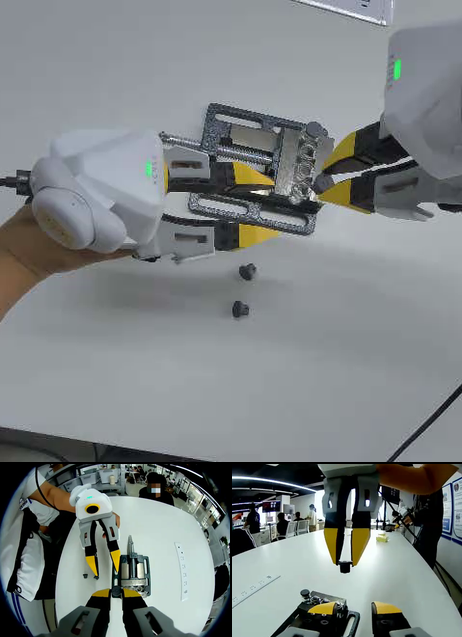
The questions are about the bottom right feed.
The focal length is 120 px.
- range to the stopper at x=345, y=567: 0.145 m.
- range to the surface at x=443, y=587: 0.263 m.
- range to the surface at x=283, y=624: 0.167 m.
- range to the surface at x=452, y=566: 1.487 m.
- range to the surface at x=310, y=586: 0.322 m.
